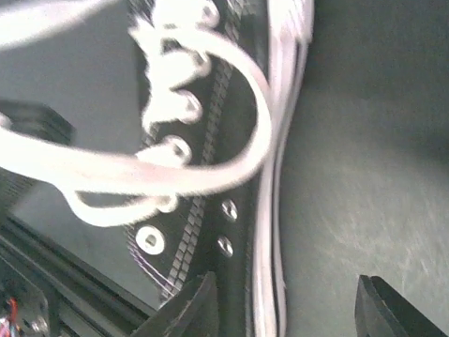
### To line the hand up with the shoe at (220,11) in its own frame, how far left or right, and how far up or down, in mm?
left by 23, up by 65

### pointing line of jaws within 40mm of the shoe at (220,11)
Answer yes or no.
No

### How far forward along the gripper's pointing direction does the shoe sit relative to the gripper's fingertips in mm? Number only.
62

